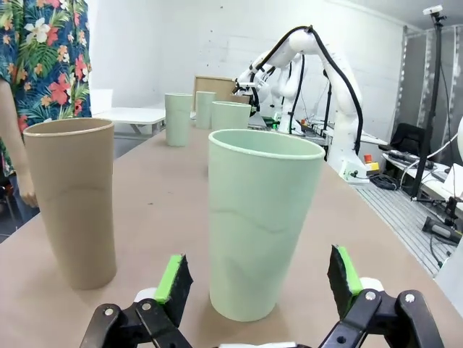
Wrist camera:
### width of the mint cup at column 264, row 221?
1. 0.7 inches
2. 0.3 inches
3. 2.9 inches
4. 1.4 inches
3.

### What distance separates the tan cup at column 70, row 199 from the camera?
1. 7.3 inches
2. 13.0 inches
1.

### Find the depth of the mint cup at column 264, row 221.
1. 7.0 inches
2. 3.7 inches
1.

